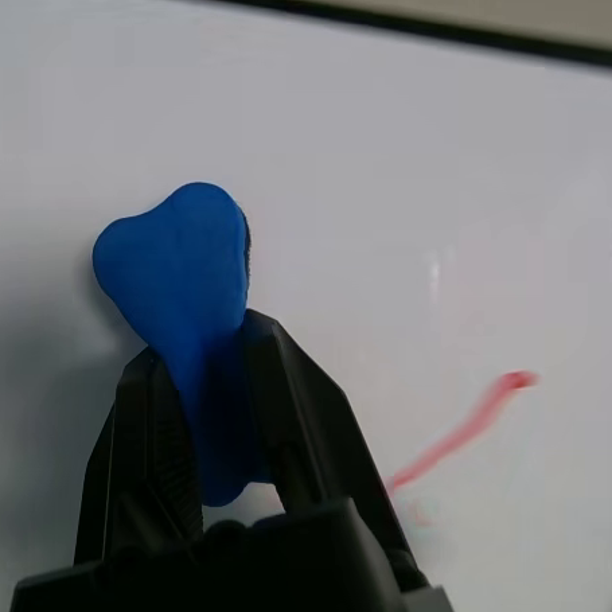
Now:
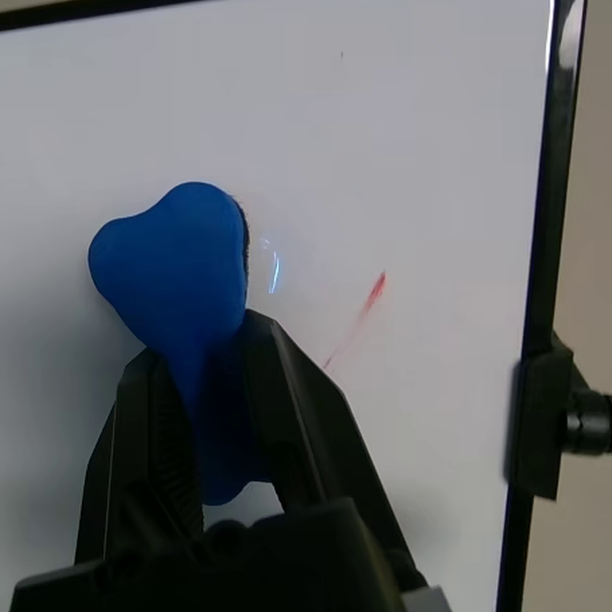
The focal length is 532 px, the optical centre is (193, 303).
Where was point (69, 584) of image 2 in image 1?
on the gripper
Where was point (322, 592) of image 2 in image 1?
on the gripper
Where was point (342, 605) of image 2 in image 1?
on the gripper
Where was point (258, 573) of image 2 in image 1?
on the gripper
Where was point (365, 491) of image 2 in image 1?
on the gripper
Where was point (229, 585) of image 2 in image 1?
on the gripper
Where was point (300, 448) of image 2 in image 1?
on the gripper
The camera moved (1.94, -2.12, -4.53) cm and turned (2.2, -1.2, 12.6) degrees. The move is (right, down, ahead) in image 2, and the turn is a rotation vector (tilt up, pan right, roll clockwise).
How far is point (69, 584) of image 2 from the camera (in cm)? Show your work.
Match in image 1: it moves with the camera, so can't triangulate
Depth by eye ≈ 6.8 cm
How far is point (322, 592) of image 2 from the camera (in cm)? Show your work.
Match in image 1: it moves with the camera, so can't triangulate
Depth by eye ≈ 5.9 cm
